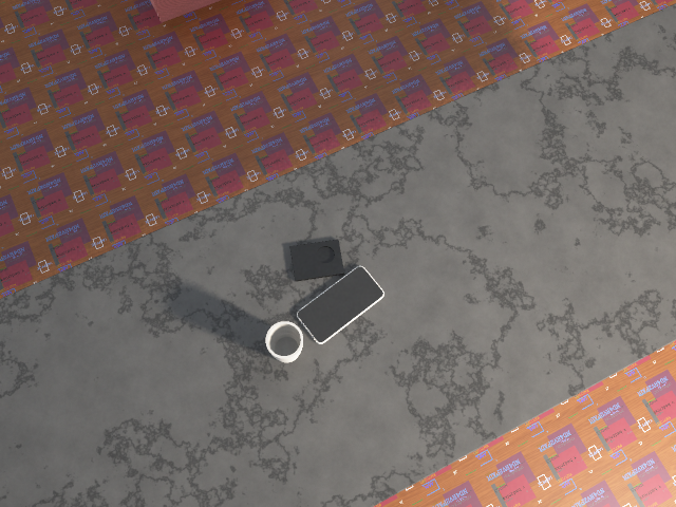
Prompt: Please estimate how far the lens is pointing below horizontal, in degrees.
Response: 72

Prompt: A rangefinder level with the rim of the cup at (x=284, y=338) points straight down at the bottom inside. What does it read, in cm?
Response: 8.4

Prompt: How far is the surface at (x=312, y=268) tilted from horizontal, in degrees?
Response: 0

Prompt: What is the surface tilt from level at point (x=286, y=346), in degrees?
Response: 0

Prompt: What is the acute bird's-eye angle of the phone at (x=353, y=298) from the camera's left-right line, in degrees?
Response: 38

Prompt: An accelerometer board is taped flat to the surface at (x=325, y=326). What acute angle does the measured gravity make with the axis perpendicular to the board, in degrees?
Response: 0

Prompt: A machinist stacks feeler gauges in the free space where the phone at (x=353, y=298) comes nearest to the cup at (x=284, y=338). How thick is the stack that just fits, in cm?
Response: 2.3

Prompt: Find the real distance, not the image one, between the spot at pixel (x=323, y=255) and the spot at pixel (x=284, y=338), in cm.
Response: 16.6

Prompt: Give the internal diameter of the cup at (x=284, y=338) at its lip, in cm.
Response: 5.2

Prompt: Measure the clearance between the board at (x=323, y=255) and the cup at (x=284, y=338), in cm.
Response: 9.6

